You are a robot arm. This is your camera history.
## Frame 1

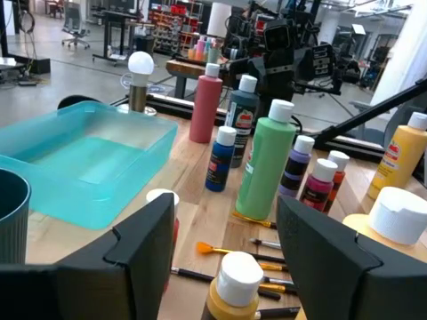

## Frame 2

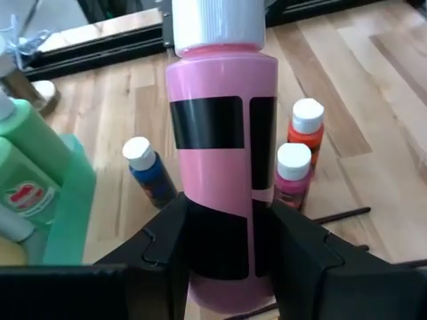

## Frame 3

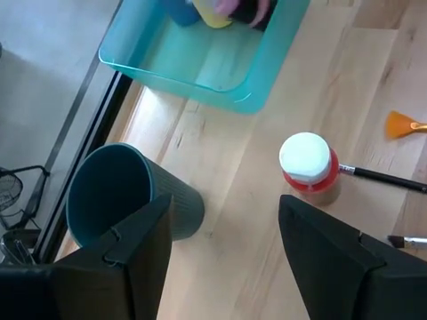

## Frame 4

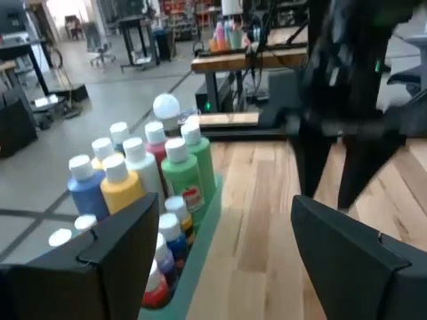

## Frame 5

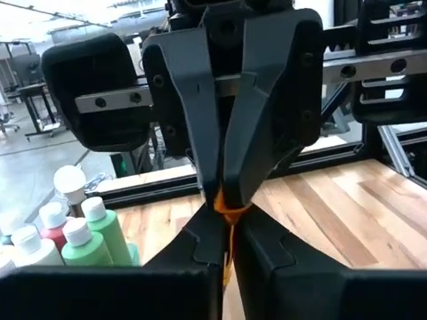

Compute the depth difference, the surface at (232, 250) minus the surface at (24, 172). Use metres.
-3.60 m
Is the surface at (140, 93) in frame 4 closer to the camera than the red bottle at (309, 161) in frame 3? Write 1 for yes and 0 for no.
0
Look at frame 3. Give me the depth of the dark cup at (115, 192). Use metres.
0.24 m
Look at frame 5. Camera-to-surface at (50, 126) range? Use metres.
5.24 m
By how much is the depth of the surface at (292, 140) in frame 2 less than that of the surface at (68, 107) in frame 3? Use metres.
1.50 m
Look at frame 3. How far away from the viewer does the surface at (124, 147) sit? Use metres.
0.21 m
